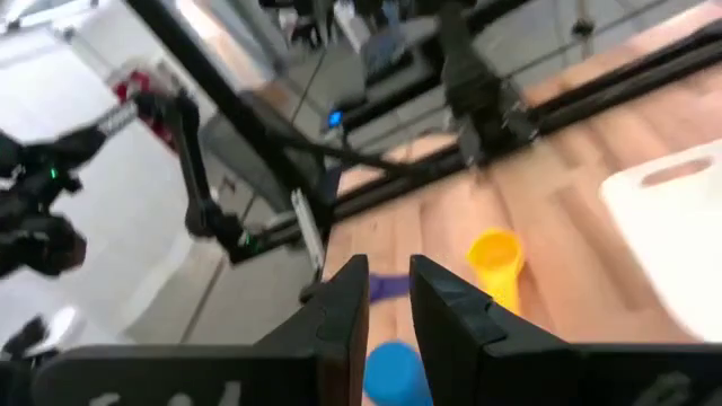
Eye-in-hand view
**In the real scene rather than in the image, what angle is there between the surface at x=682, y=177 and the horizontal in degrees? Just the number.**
79

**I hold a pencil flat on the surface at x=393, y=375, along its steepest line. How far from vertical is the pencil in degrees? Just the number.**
85

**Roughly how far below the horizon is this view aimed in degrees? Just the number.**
32

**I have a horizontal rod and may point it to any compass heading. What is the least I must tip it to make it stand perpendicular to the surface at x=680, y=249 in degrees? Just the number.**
89

